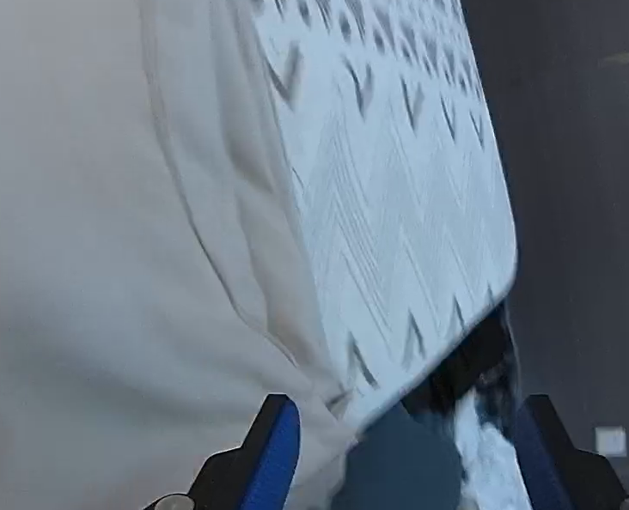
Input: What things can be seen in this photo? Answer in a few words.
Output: Mattress, beige sheet, gripper fingers, dark floor or wall
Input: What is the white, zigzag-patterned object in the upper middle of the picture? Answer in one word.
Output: Mattress
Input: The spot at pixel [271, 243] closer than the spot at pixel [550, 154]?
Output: yes
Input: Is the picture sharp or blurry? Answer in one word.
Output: Blurry
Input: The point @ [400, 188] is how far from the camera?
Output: 13.4 inches
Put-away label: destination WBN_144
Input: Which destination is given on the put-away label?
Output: The label gives the destination as WBN_144.
